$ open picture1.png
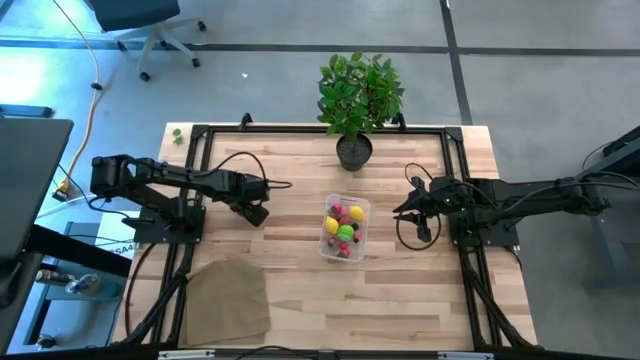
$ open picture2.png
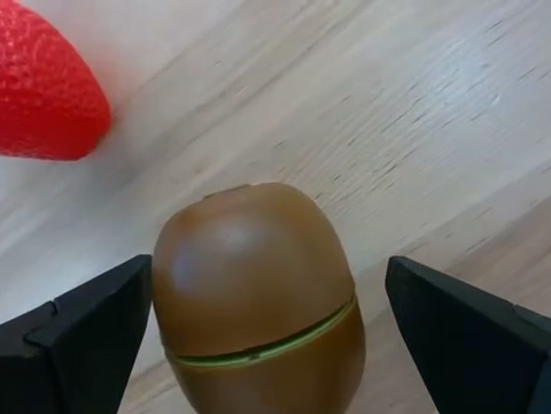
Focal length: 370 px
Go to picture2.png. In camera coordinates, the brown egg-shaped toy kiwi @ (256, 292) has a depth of 8 cm.
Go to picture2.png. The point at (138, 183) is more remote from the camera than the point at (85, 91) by 2 cm.
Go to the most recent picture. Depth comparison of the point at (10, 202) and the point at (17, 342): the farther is the point at (10, 202).
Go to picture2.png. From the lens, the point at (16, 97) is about 8 cm away.
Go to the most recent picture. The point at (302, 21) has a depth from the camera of 11 cm.
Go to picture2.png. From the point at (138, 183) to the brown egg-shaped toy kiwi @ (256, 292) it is 6 cm.
